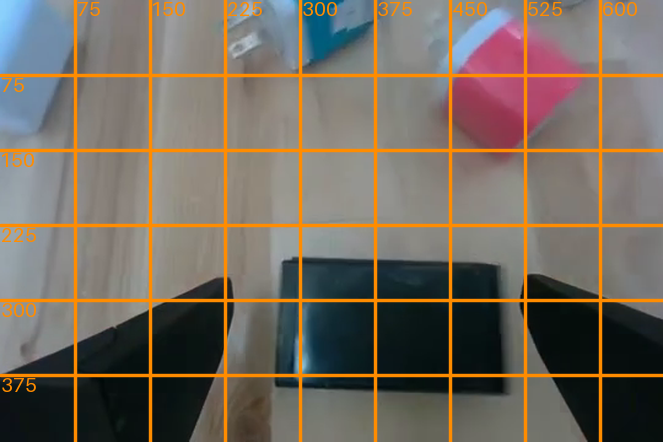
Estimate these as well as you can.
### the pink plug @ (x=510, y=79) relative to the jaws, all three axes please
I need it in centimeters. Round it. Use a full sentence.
My fingers reach the pink plug @ (x=510, y=79) once I move 4 centimetres to the right, 6 centimetres up and 3 centimetres forward.

